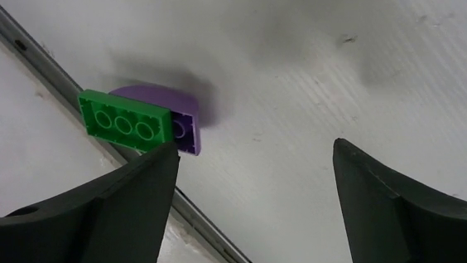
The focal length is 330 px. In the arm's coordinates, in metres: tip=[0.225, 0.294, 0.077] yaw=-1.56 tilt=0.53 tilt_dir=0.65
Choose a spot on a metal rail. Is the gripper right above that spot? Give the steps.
Metal rail: pixel (15, 38)
Where the gripper would land: (286, 101)
Offset right in the picture: about -0.223 m
Offset up in the picture: about 0.020 m
Picture right, in the arm's axes = (cos(yaw), sin(yaw)) = (cos(-1.56), sin(-1.56)) = (0.011, -1.000)
Picture up, in the arm's axes = (-sin(yaw), cos(yaw)) = (1.000, 0.011)
Move = offset right * picture right + offset up * picture up = -0.223 * (0.011, -1.000) + 0.020 * (1.000, 0.011) = (0.018, 0.223) m
New position = tip + move = (0.225, 0.294) + (0.018, 0.223) = (0.243, 0.517) m
Length of the move = sqrt(0.018^2 + 0.223^2) = 0.224 m
Lined up (within 0.02 m)? 0.224 >= 0.02, so no
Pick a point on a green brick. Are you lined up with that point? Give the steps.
Green brick: pixel (138, 125)
Where the gripper would land: (286, 101)
Offset right in the picture: about -0.086 m
Offset up in the picture: about -0.016 m
Picture right, in the arm's axes = (cos(yaw), sin(yaw)) = (cos(-1.56), sin(-1.56)) = (0.011, -1.000)
Picture up, in the arm's axes = (-sin(yaw), cos(yaw)) = (1.000, 0.011)
Move = offset right * picture right + offset up * picture up = -0.086 * (0.011, -1.000) + (-0.016) * (1.000, 0.011) = (-0.017, 0.086) m
New position = tip + move = (0.225, 0.294) + (-0.017, 0.086) = (0.208, 0.380) m
Length of the move = sqrt((-0.017)^2 + 0.086^2) = 0.088 m
Lined up (within 0.02 m)? 0.088 >= 0.02, so no
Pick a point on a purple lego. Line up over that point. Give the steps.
Purple lego: pixel (183, 104)
Where the gripper would land: (286, 101)
Offset right in the picture: about -0.062 m
Offset up in the picture: about -0.005 m
Picture right, in the arm's axes = (cos(yaw), sin(yaw)) = (cos(-1.56), sin(-1.56)) = (0.011, -1.000)
Picture up, in the arm's axes = (-sin(yaw), cos(yaw)) = (1.000, 0.011)
Move = offset right * picture right + offset up * picture up = -0.062 * (0.011, -1.000) + (-0.005) * (1.000, 0.011) = (-0.006, 0.062) m
New position = tip + move = (0.225, 0.294) + (-0.006, 0.062) = (0.219, 0.356) m
Length of the move = sqrt((-0.006)^2 + 0.062^2) = 0.062 m
Lined up before moving (within 0.02 m)? 0.062 >= 0.02, so no
